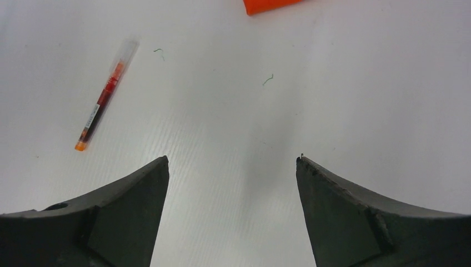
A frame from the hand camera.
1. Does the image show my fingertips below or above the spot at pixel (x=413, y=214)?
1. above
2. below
1
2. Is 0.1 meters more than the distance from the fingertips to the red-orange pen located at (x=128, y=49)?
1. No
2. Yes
1
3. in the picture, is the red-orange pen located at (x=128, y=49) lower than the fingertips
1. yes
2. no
2
